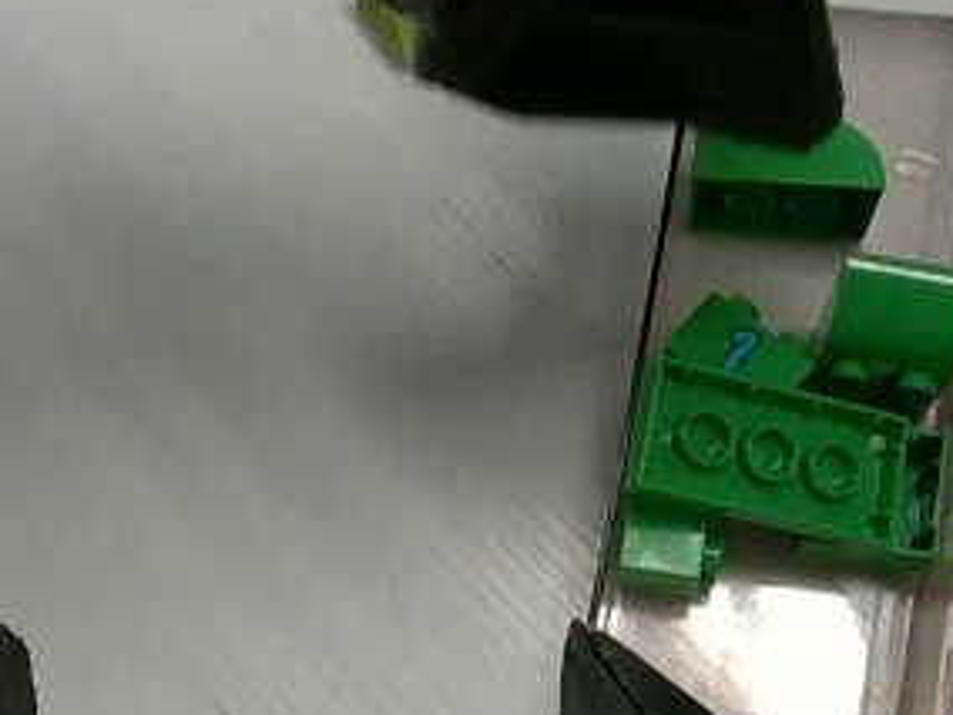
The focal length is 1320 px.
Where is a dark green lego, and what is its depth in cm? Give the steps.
Pixel: (746, 189)
Edges: (692, 181), (884, 181)
Size in the image = 884 − 692 = 192 px
Actual size ≈ 4.6 cm
Distance = focal length × actual size / size in the image = 1320 × 4.6 / 192 = 31.6 cm
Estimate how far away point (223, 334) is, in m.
0.388
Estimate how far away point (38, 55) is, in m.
0.423
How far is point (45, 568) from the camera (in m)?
0.381
